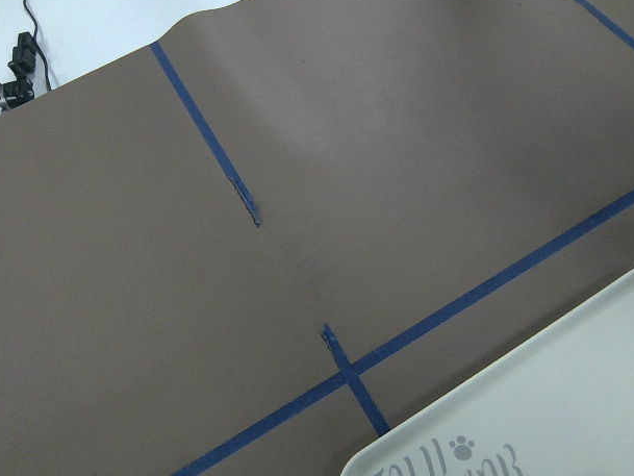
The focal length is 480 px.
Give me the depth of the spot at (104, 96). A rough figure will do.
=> Approximately 0.50 meters.
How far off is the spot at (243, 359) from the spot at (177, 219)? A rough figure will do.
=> Approximately 0.14 meters.
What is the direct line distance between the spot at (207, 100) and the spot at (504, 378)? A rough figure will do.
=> Approximately 0.37 meters.
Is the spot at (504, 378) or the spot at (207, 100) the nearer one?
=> The spot at (504, 378).
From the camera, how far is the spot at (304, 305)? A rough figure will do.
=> Approximately 0.39 meters.
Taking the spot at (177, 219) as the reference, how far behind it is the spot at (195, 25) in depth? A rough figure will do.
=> Approximately 0.09 meters.
